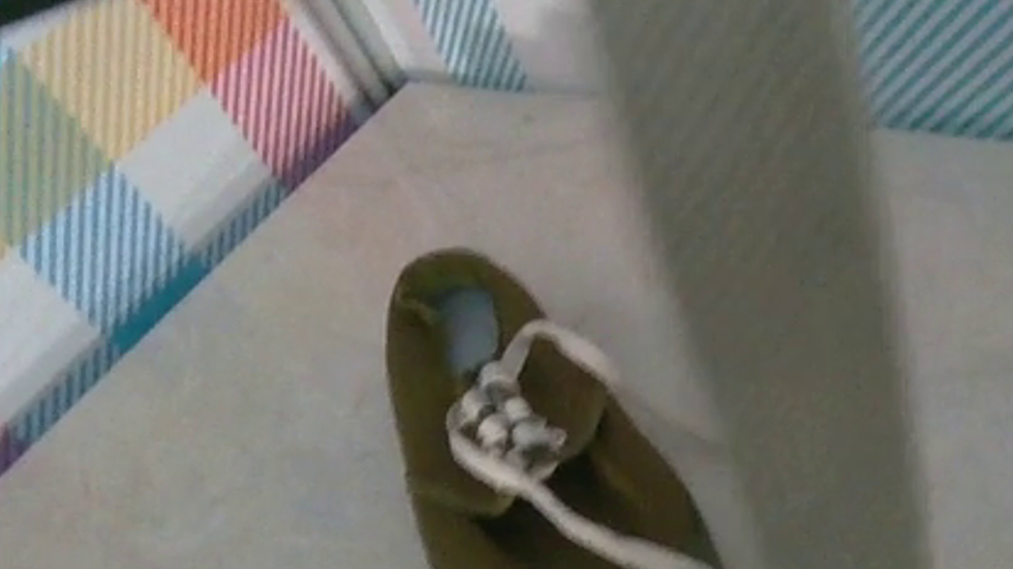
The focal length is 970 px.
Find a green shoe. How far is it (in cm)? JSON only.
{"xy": [567, 545], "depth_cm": 35.5}
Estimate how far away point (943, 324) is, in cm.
41.1
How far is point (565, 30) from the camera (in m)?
0.613
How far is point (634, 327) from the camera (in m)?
0.478
